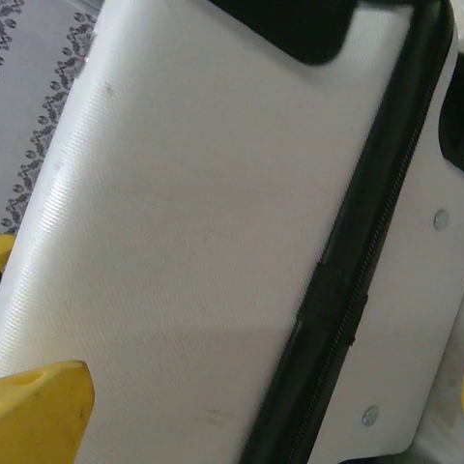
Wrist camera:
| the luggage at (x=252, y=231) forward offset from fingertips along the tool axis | 5.3 centimeters |
